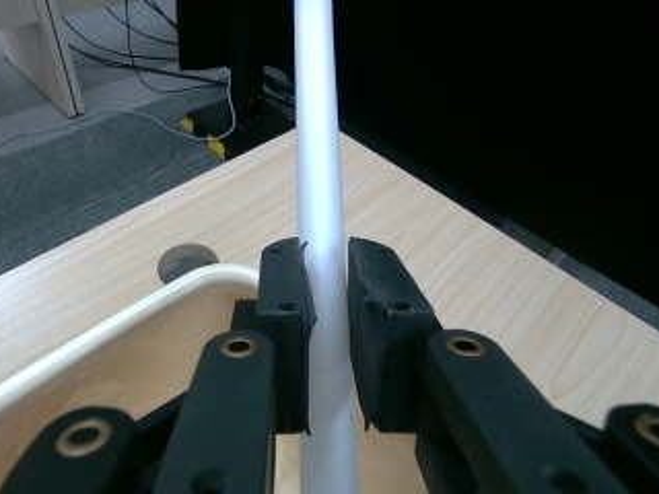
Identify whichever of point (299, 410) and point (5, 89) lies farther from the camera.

Point (5, 89).

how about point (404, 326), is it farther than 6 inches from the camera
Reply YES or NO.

NO.

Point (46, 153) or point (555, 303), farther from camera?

Point (46, 153).

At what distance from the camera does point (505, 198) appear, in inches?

Approximately 33.5 inches.

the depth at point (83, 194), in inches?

Approximately 47.8 inches.

